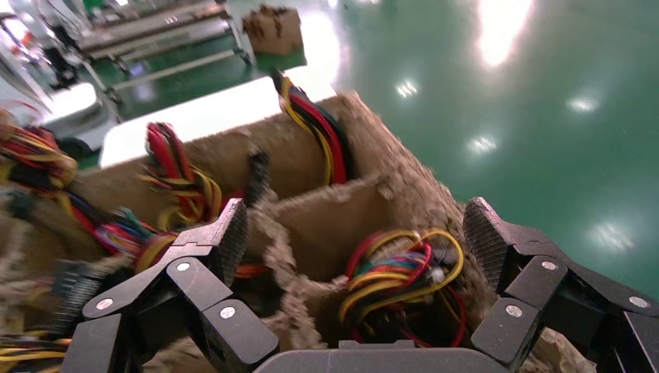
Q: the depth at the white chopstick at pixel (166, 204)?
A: I don't see a white chopstick.
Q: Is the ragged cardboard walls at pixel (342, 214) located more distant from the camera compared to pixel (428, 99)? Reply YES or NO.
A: NO
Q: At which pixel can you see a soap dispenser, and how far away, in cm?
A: No soap dispenser in view, so I can't say.
